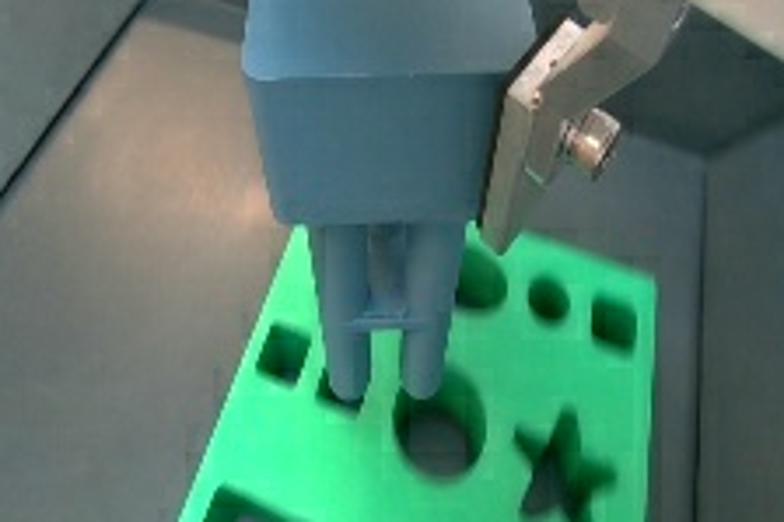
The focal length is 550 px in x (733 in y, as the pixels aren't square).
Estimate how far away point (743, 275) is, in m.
0.367
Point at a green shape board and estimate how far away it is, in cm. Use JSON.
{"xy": [299, 499], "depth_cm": 29.0}
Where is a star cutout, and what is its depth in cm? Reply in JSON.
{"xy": [568, 474], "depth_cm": 32.1}
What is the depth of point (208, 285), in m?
0.408
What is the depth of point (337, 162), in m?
0.129
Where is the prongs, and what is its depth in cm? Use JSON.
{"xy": [383, 306], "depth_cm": 19.9}
